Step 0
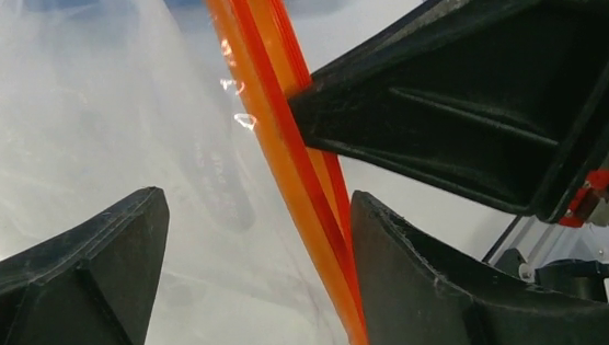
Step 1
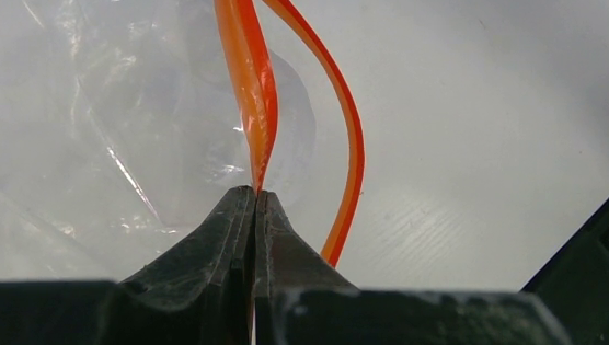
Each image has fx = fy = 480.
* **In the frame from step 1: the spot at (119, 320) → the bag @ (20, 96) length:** 33.8 cm
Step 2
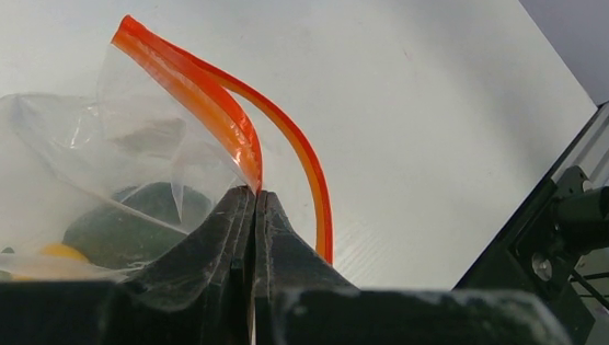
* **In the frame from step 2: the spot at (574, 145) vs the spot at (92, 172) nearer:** the spot at (92, 172)
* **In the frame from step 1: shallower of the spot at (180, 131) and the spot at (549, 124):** the spot at (180, 131)
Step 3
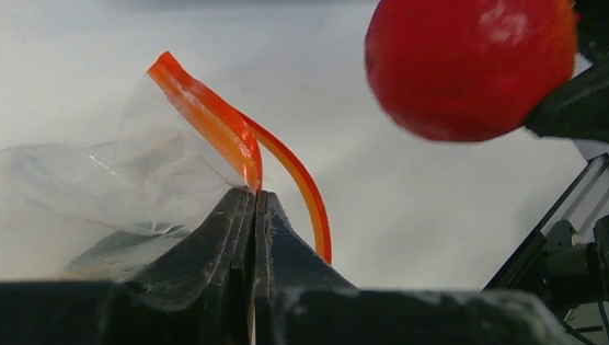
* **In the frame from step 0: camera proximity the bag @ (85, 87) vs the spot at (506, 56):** the spot at (506, 56)
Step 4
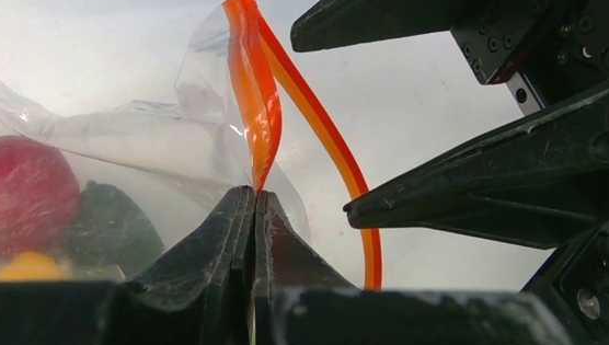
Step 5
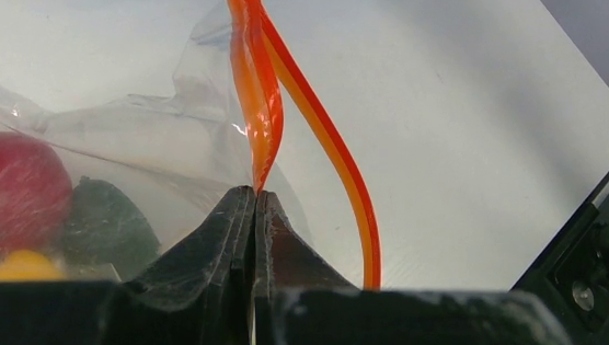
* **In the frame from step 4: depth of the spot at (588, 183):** 16.1 cm
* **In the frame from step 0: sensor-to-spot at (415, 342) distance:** 8.6 cm
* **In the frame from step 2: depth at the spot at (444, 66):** 56.6 cm
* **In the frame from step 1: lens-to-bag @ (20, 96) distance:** 31.3 cm
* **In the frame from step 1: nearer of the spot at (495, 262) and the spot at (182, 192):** the spot at (182, 192)
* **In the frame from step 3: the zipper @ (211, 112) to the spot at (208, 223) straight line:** 6.7 cm
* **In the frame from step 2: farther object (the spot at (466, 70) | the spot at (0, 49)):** the spot at (466, 70)
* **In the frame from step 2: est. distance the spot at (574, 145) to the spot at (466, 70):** 19.1 cm
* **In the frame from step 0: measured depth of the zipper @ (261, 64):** 14.3 cm
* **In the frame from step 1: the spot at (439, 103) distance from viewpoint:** 44.6 cm
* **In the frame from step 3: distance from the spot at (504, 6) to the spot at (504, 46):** 1.3 cm
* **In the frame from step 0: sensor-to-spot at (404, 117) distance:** 14.5 cm
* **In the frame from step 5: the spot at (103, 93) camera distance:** 36.0 cm
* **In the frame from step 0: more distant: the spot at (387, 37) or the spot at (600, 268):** the spot at (600, 268)
